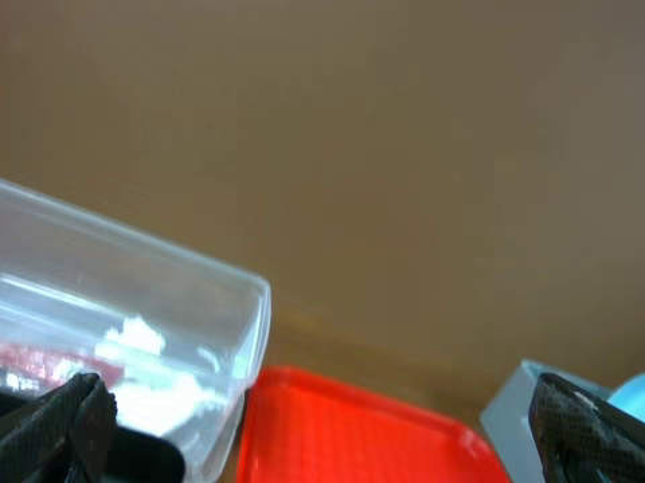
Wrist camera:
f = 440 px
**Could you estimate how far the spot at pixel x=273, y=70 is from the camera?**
22.3 inches.

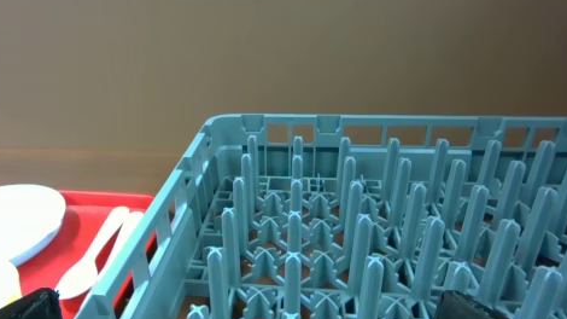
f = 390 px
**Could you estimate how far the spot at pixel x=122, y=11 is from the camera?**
22.5 inches.

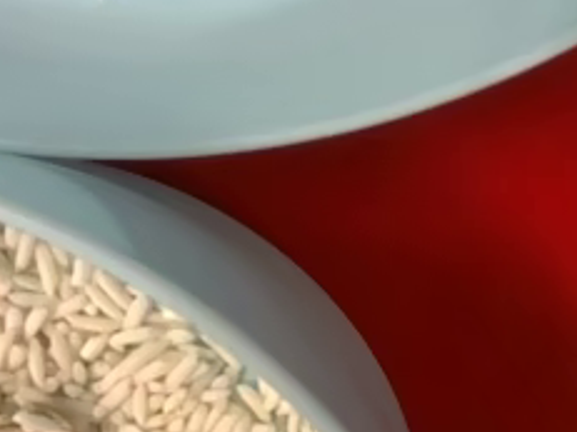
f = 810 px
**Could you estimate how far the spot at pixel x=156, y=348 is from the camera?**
4.1 inches.

